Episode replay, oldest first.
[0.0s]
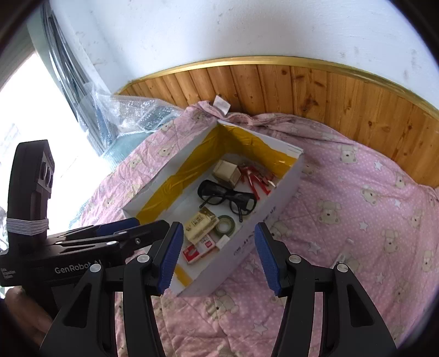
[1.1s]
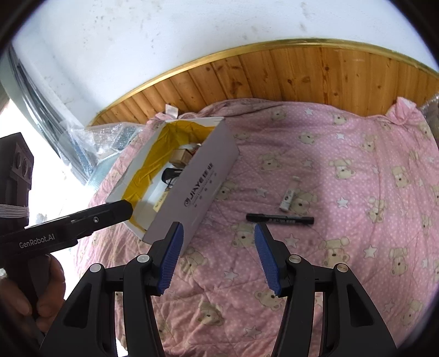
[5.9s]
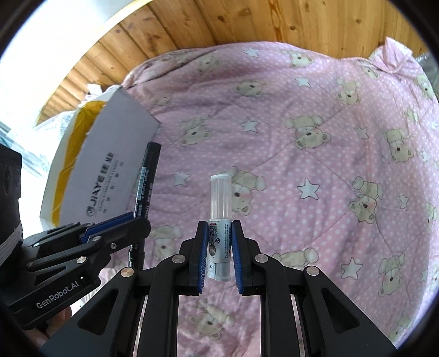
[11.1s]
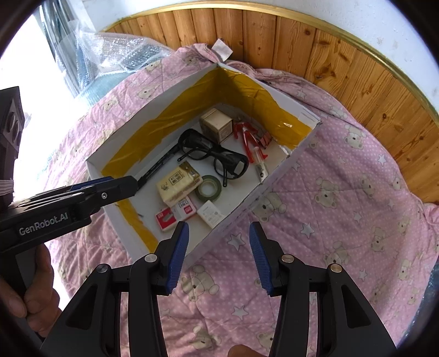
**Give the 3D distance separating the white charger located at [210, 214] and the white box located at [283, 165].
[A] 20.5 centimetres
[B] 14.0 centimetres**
[B] 14.0 centimetres

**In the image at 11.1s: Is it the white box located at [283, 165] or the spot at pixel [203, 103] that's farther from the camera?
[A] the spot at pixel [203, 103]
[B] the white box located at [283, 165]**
[A] the spot at pixel [203, 103]

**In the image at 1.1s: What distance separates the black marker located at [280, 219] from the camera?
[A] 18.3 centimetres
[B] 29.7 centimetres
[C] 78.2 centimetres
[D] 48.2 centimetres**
[B] 29.7 centimetres

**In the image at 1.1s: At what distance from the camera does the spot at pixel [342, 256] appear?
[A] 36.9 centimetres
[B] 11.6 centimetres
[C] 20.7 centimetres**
[C] 20.7 centimetres

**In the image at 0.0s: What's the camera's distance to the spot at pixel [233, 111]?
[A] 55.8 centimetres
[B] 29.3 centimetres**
[A] 55.8 centimetres

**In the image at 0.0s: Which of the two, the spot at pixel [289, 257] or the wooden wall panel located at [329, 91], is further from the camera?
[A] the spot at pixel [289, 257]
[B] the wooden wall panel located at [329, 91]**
[B] the wooden wall panel located at [329, 91]

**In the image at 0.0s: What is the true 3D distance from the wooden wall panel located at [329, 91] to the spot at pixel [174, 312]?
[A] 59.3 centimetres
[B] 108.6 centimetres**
[A] 59.3 centimetres

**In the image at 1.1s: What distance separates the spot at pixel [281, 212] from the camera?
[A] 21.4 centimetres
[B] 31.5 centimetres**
[B] 31.5 centimetres

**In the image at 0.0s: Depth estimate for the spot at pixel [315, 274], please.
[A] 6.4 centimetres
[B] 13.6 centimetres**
[A] 6.4 centimetres

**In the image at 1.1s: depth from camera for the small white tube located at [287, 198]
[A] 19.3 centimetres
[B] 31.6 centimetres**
[B] 31.6 centimetres

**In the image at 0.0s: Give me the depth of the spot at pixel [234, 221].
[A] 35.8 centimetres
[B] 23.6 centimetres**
[A] 35.8 centimetres

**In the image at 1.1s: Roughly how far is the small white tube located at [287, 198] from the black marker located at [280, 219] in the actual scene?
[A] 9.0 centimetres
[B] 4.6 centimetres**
[B] 4.6 centimetres

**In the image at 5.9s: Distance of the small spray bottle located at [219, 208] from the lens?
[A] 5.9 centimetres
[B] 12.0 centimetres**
[B] 12.0 centimetres

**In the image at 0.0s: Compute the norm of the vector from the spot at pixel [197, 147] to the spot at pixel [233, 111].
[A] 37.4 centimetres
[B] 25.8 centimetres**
[B] 25.8 centimetres

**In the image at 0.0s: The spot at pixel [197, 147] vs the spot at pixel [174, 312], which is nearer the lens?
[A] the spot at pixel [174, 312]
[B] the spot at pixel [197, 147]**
[A] the spot at pixel [174, 312]

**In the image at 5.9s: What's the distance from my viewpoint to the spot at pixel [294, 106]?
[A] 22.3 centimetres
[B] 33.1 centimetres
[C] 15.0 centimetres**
[A] 22.3 centimetres

